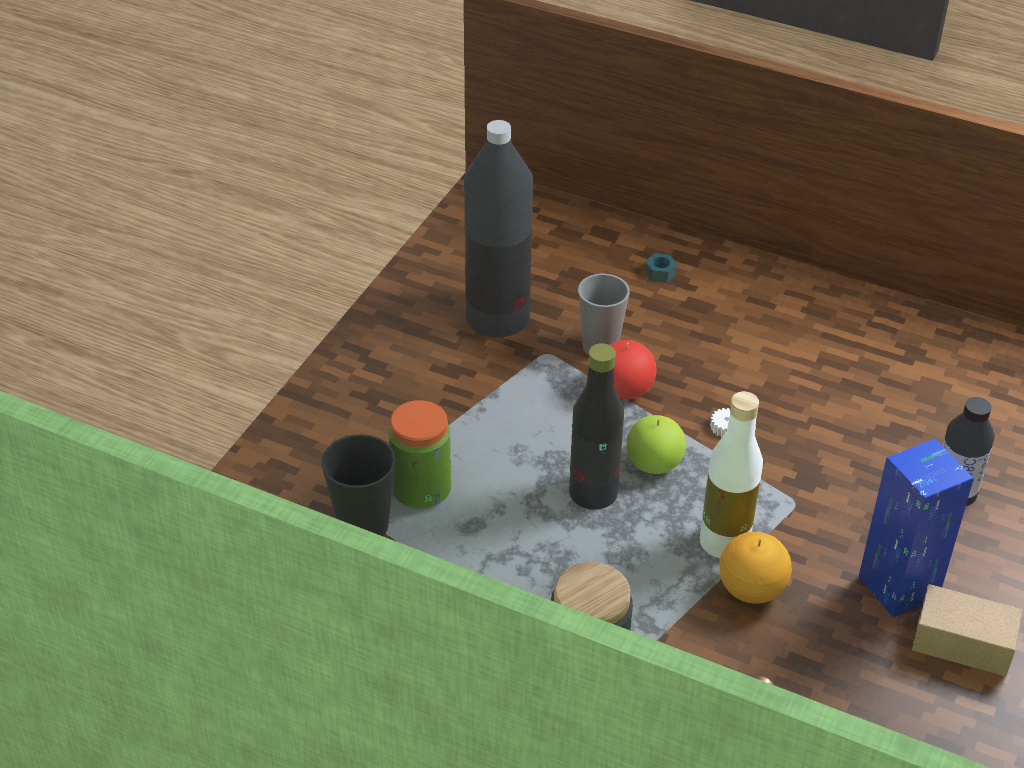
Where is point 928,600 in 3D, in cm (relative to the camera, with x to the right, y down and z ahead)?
(46.6, 24.2, 186.3)

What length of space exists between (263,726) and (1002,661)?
2.741 ft

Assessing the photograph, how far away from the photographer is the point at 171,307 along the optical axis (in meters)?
3.73

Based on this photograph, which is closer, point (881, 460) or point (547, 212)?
point (881, 460)

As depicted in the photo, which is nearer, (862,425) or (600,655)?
(600,655)

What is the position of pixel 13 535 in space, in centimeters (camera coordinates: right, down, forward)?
(-44.1, 13.4, 147.3)

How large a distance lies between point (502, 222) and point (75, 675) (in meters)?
0.82

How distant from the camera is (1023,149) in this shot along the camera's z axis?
2.10 m

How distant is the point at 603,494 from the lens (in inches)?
78.99

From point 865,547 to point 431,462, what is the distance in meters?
0.51

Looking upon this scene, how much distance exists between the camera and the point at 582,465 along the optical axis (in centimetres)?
197.7

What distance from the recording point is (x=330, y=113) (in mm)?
4286

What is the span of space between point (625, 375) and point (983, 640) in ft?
1.82

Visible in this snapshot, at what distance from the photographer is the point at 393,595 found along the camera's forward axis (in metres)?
1.27

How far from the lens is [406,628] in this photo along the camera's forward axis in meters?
1.29

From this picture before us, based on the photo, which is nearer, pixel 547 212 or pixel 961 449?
pixel 961 449

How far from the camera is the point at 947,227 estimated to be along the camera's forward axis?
2.23 meters

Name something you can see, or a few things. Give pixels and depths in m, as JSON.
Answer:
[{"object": "cup", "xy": [359, 469], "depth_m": 1.981}]
